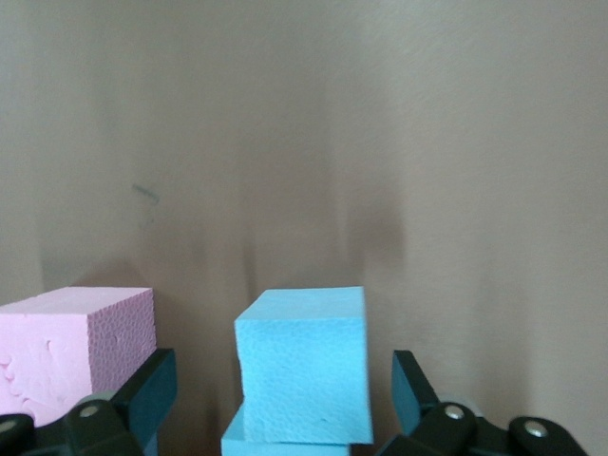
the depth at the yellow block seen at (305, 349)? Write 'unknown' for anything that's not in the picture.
unknown
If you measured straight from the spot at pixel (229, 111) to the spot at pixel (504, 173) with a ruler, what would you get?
16.2 cm.
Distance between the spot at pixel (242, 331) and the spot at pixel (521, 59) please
20.3 cm.
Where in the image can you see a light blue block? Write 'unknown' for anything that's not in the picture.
(304, 367)
